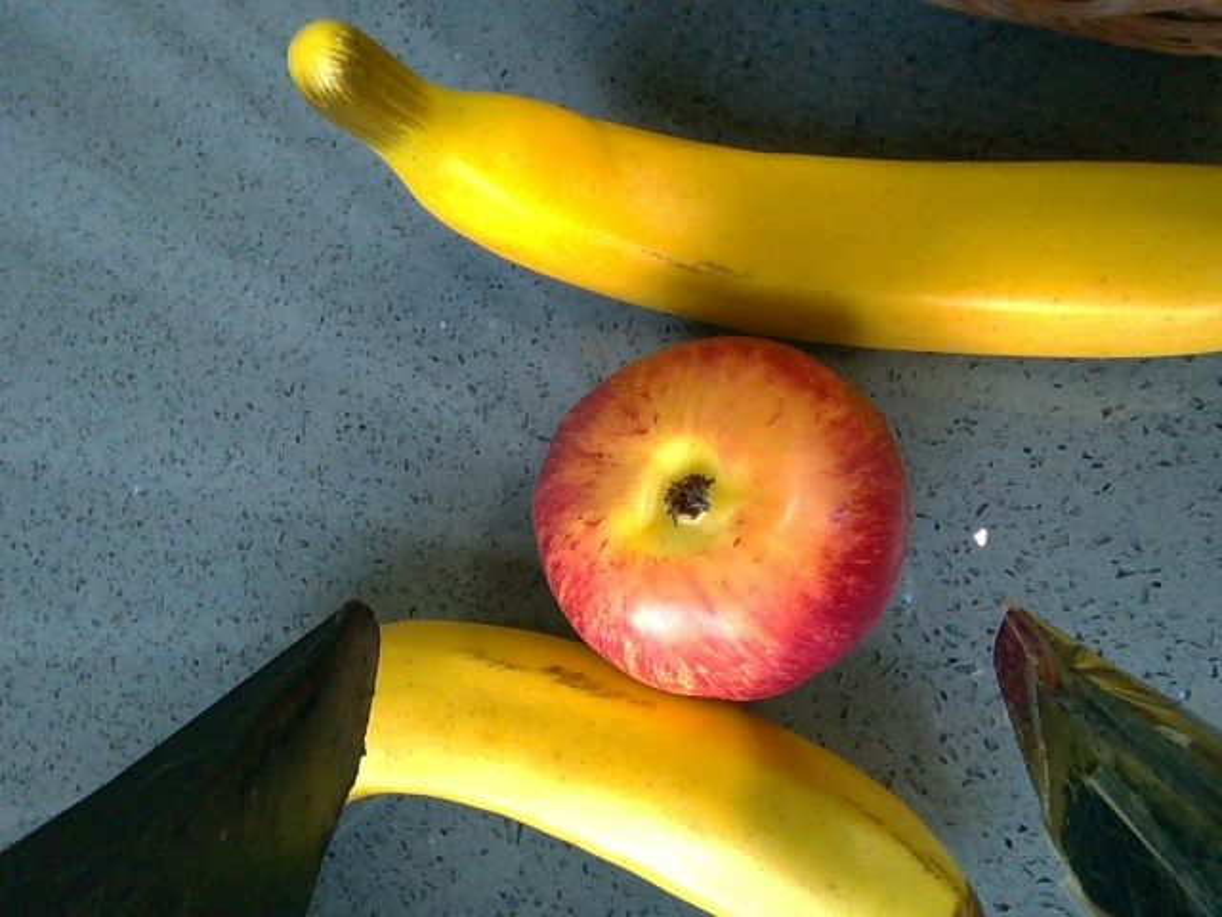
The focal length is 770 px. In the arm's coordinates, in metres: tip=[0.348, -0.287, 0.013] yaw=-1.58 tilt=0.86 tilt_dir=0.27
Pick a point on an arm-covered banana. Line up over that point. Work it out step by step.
Arm-covered banana: at (631, 755)
Spot straight below the gripper: (705, 643)
Error right in the image ≈ -0.019 m
Error up in the image ≈ -0.019 m
Image right, in the arm's axes = (cos(yaw), sin(yaw)) = (cos(-1.58), sin(-1.58)) = (-0.009, -1.000)
Image up, in the arm's axes = (-sin(yaw), cos(yaw)) = (1.000, -0.009)
Move = error right * image right + error up * image up = -0.019 * (-0.009, -1.000) + (-0.019) * (1.000, -0.009) = (-0.019, 0.019) m
Target = tip + move = (0.348, -0.287) + (-0.019, 0.019) = (0.329, -0.268) m
Distance to move = sqrt((-0.019)^2 + 0.019^2) = 0.027 m
Lined up before the move (within 0.02 m)? 0.027 >= 0.02, so no
